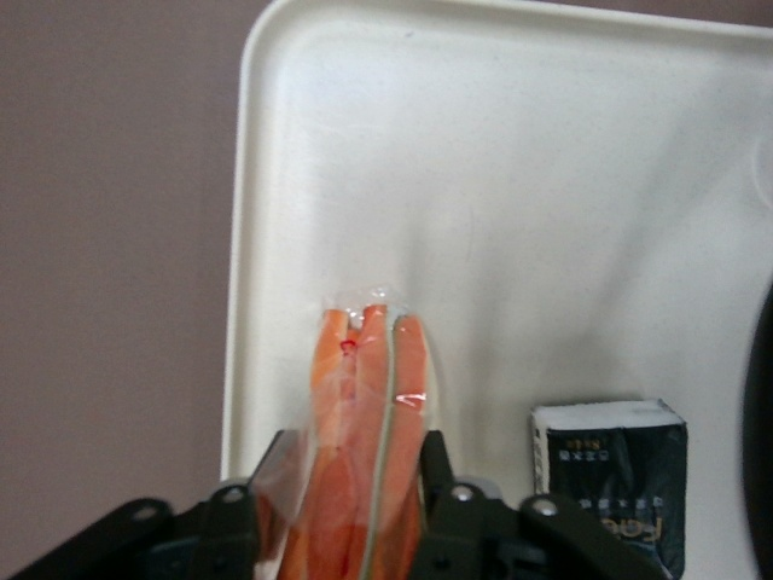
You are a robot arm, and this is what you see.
The gap from the gripper tips to the sandwich is around 0.8 in.
The lateral correction needed for the tray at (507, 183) is to the right.
The lateral move that lines the hand up with the carton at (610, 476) is 3.6 in to the right.
